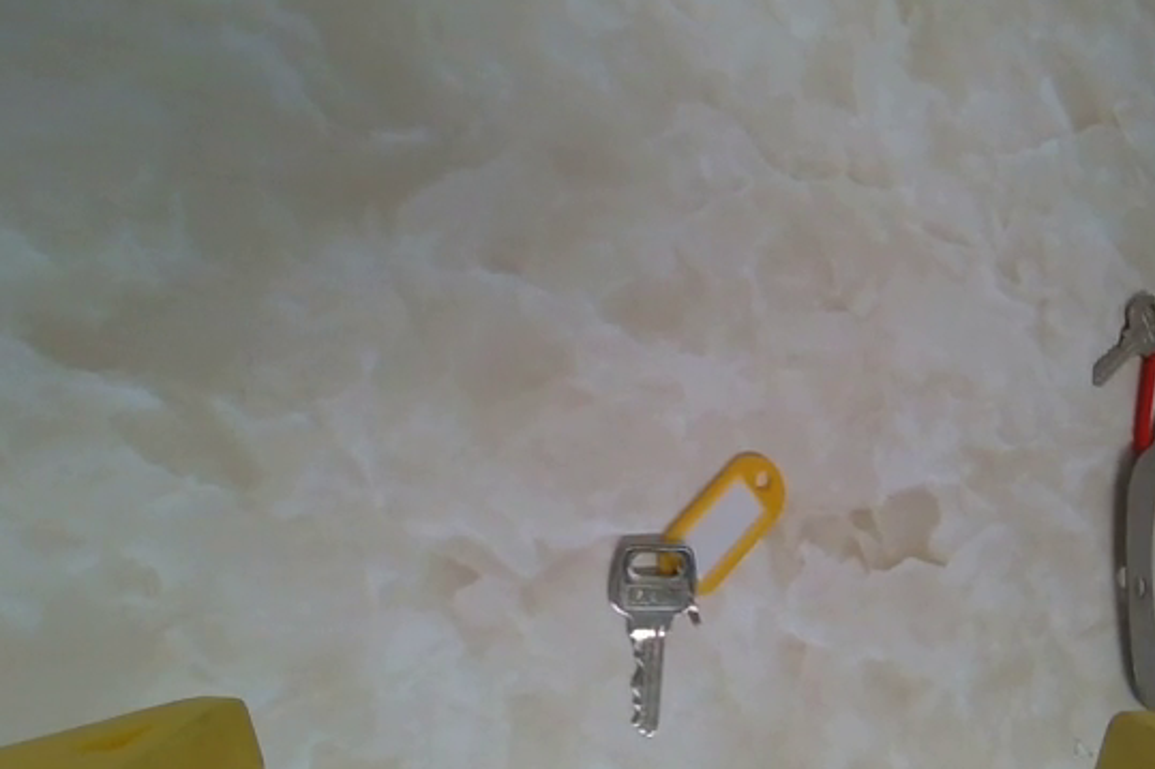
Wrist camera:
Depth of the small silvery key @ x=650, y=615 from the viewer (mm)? Approximately 234 millimetres.
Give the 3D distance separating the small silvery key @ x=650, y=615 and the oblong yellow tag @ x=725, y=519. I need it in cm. About 3.6 centimetres.
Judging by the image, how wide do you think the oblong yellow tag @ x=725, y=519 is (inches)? Maybe 0.9 inches.
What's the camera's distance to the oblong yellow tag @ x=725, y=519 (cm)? 24.7 centimetres from the camera.
